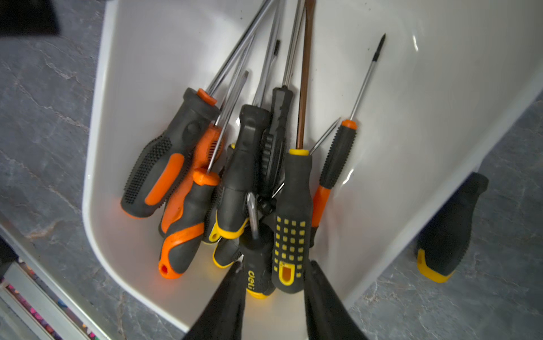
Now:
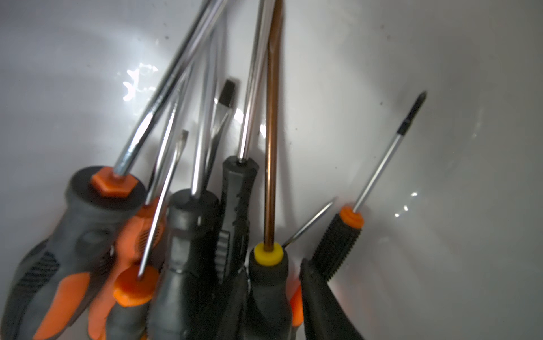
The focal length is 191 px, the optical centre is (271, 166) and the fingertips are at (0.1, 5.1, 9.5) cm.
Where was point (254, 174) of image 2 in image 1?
[291, 96]
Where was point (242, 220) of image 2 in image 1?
[282, 129]
